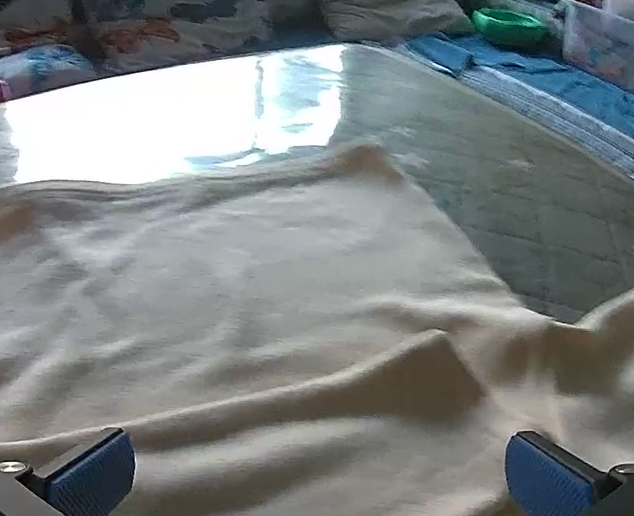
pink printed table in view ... No.
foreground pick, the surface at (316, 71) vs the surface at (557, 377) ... The surface at (557, 377).
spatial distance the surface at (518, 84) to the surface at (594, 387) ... 156 cm.
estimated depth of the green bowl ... 190 cm.
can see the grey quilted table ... Yes.
